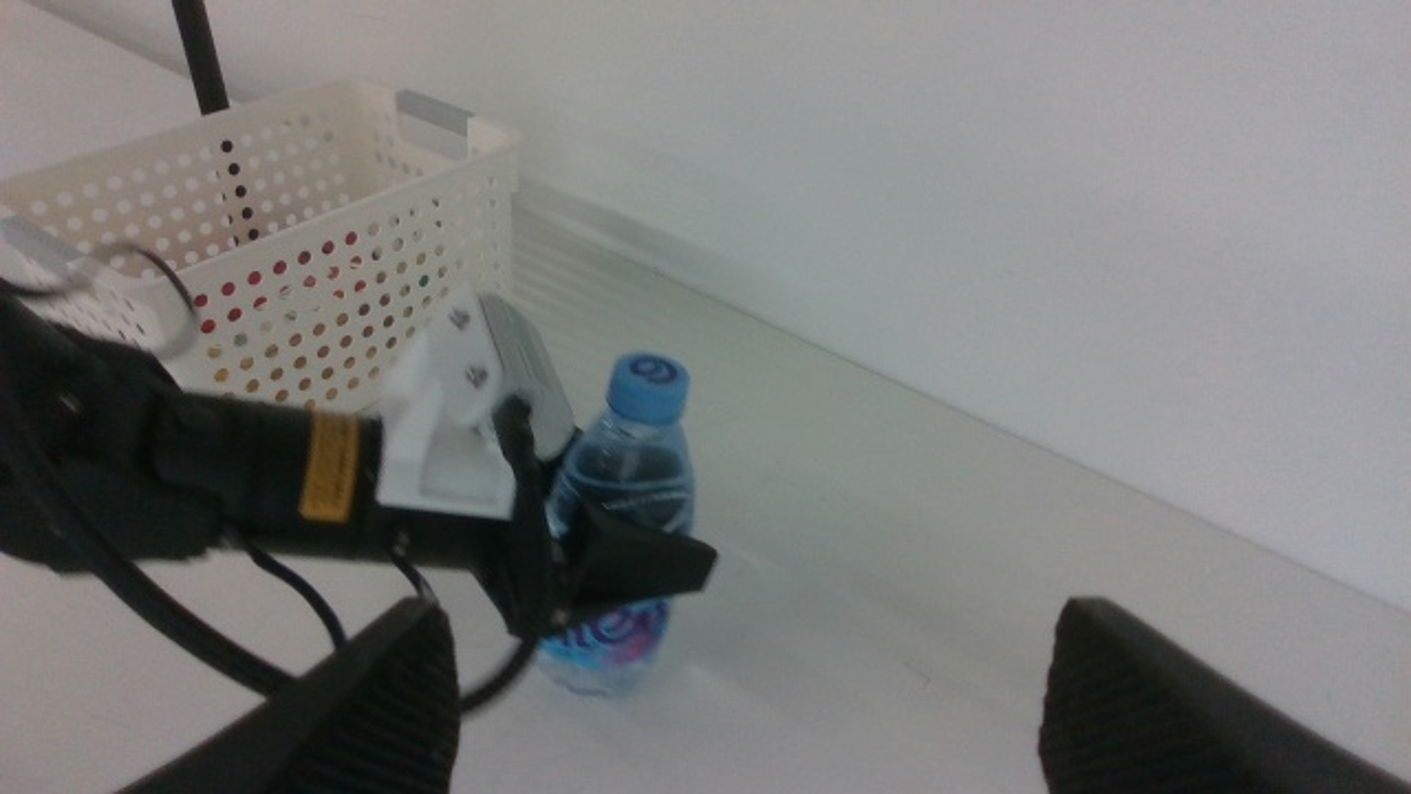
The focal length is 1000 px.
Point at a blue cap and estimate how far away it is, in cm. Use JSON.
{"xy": [649, 387], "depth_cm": 38.3}
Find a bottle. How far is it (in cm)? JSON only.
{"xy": [625, 470], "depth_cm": 39.5}
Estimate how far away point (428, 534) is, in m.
0.363
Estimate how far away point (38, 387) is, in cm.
30.0
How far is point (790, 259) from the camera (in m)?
0.704
